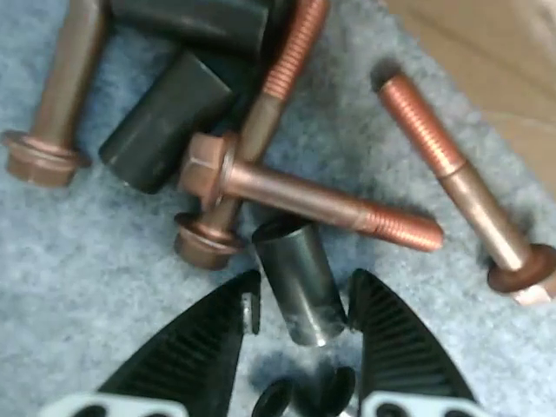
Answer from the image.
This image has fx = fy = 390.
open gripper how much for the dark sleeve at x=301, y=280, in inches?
Roughly 0.7 in.

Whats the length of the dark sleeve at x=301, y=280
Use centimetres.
I'd say 3.8 cm.

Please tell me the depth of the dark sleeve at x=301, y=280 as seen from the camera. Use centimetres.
10.7 cm, roughly.

